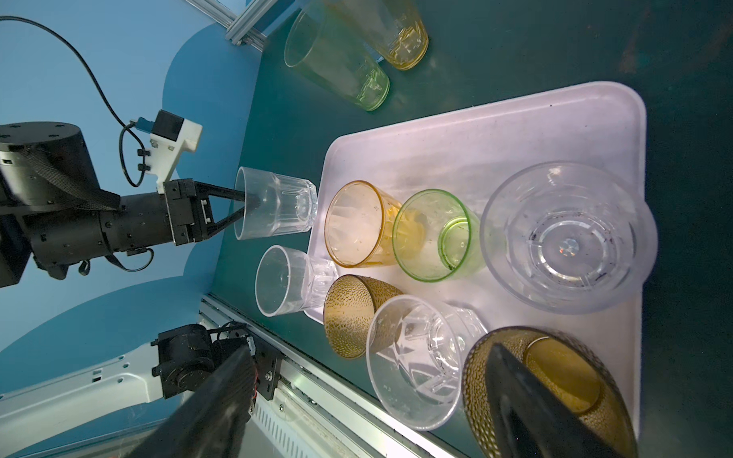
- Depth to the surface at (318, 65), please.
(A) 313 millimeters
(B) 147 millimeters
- (A)
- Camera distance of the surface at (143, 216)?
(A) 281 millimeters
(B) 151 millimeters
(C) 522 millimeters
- (A)
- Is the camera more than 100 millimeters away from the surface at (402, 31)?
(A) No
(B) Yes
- (B)
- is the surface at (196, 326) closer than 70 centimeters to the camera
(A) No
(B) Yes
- (B)
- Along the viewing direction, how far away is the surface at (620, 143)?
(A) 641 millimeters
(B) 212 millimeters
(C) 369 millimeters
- (B)
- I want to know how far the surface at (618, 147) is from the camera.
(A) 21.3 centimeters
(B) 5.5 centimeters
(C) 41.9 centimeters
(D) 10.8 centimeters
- (A)
